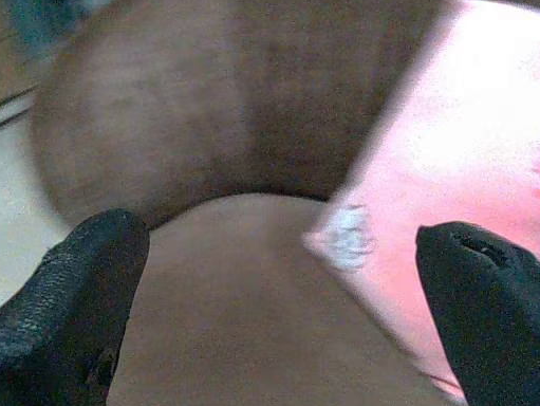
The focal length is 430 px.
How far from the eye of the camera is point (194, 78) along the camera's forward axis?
0.629 meters

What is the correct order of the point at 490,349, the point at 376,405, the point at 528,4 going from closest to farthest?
the point at 490,349, the point at 376,405, the point at 528,4

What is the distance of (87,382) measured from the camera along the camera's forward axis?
6.8cm

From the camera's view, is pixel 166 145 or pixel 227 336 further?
pixel 166 145

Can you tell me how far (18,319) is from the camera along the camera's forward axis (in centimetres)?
5.9

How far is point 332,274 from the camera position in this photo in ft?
1.943

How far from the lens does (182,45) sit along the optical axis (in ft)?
2.006

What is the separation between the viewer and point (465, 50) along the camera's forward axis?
47.1 centimetres

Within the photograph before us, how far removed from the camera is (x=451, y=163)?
17.37 inches

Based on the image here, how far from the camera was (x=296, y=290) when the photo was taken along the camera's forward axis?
0.567 metres

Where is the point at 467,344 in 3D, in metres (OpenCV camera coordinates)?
(0.038, 0.027, 0.084)

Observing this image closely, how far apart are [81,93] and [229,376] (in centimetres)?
40.2

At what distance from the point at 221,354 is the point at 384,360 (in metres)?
0.186

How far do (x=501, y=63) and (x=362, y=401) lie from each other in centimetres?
37.3

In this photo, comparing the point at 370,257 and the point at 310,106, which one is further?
the point at 310,106

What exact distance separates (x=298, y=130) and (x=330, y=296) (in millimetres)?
253

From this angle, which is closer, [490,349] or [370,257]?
[490,349]

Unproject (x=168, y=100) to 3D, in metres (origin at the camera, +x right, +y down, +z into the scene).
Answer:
(-0.147, -0.147, 0.620)

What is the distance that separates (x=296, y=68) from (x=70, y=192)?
0.362m

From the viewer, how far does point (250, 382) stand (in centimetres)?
47.0

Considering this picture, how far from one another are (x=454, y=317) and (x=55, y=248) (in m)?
0.078

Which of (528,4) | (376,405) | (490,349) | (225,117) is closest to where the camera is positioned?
(490,349)

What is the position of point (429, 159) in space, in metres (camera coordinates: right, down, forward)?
(0.166, -0.045, 0.458)
